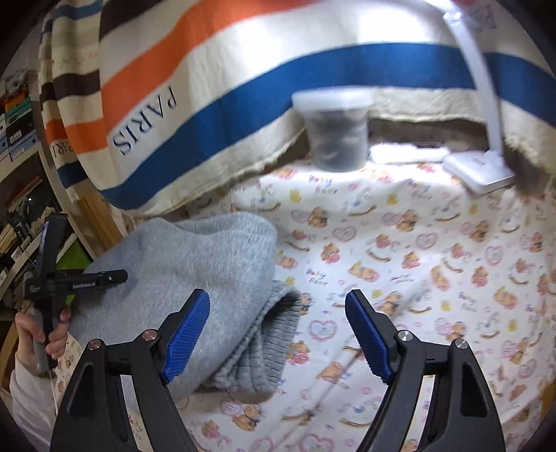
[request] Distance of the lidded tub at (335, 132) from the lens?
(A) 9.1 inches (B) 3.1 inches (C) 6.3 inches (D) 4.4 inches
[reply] A
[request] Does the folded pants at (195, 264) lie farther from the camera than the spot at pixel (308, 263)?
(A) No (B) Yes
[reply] A
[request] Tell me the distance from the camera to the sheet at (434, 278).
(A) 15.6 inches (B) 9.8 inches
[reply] B
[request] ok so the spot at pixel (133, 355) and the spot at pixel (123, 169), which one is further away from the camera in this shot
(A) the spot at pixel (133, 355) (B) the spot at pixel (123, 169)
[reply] B
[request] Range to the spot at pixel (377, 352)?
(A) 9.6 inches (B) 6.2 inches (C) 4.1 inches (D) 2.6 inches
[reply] D
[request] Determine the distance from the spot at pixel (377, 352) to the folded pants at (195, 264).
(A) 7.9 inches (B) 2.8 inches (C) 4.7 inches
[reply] A
